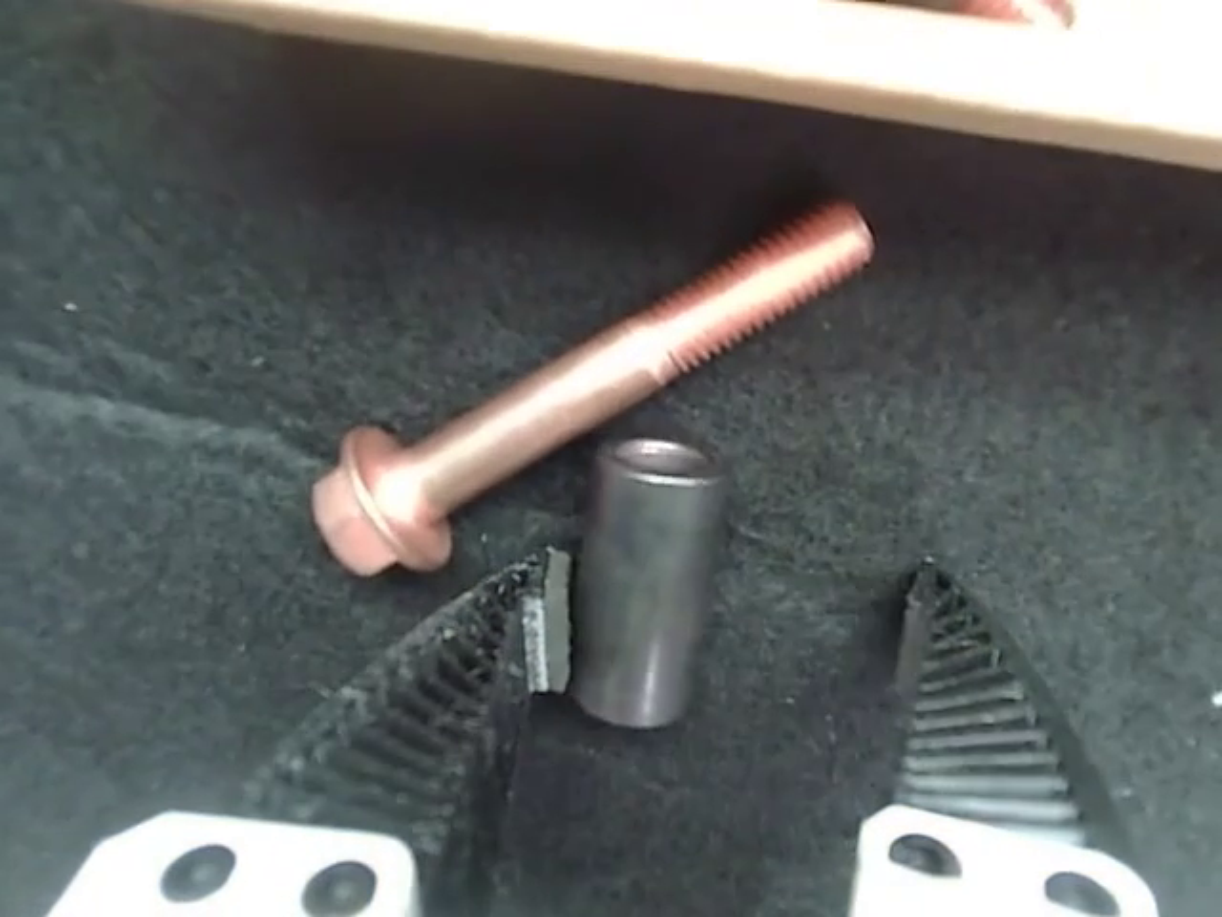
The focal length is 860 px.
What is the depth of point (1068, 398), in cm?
12.6
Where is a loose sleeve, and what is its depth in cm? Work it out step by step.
Position in the image: (648, 583)
Edge pixels: (620, 724), (667, 441)
Apparent size = √((667 - 620)² + (724 - 441)²) = 287 px
Actual size ≈ 4.3 cm
Distance from the camera = focal length × actual size / apparent size = 860 × 4.3 / 287 = 12.9 cm
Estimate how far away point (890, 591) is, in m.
0.14
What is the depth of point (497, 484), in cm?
13.9
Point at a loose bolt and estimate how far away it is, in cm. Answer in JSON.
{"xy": [575, 402], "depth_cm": 12.4}
